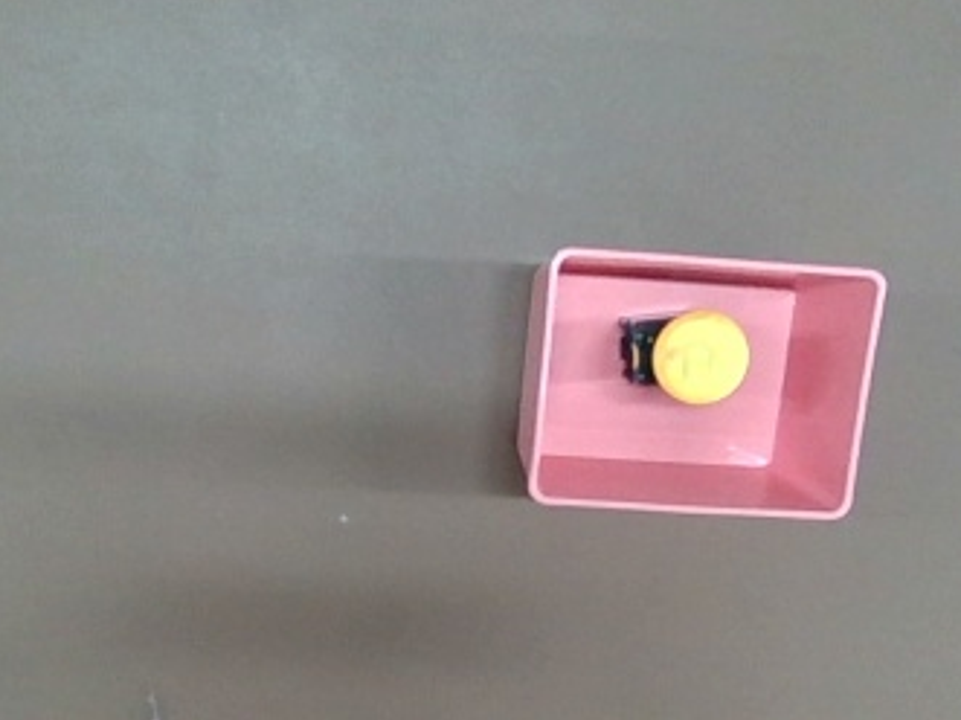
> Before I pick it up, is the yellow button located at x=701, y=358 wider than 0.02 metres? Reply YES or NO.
YES
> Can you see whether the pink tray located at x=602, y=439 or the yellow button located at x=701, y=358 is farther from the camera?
pink tray
